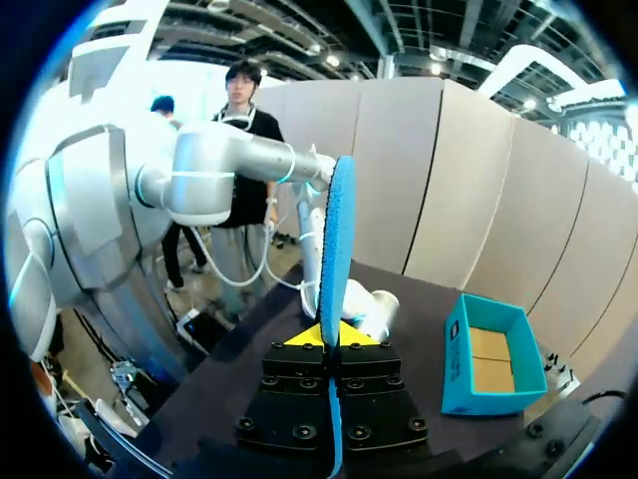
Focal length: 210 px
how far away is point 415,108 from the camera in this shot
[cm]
117 cm from the camera.
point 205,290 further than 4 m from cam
No
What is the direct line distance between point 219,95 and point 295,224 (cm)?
About 233 cm.
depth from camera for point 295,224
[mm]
The depth is 2412 mm.
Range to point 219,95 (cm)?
217 cm, roughly.
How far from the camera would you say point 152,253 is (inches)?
Somewhere near 19 in.
